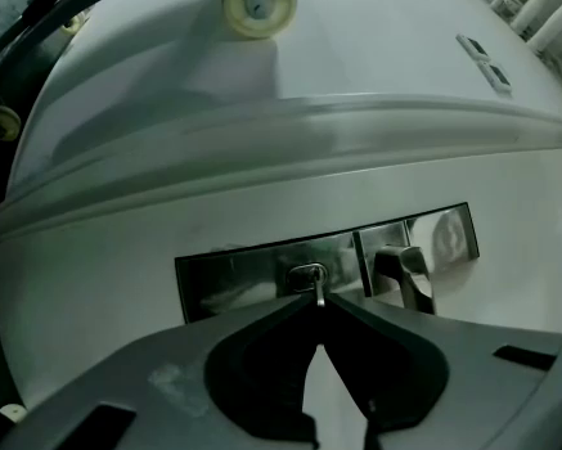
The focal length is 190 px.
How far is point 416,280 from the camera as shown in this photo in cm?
11.5

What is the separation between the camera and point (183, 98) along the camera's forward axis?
0.767ft

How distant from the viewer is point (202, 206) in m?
0.190

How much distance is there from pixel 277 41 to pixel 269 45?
17 millimetres

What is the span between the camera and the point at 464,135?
0.184 meters

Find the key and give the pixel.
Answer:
(319,293)

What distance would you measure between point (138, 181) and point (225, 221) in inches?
4.83

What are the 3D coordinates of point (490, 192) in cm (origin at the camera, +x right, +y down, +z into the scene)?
(28.1, -3.5, 17.0)

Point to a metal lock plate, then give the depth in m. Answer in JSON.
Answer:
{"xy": [241, 277], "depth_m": 0.171}

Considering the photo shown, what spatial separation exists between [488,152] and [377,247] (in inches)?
9.80

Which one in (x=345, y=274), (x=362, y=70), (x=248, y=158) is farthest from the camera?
(x=362, y=70)

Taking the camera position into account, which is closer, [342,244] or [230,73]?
[342,244]

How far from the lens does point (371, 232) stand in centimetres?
16.5

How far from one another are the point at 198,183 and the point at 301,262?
131mm

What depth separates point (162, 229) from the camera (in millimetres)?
191

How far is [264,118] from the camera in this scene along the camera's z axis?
20.7 centimetres

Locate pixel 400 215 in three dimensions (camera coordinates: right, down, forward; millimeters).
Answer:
(119, -7, 172)

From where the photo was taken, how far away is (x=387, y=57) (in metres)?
0.228

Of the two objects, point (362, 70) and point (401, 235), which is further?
point (362, 70)
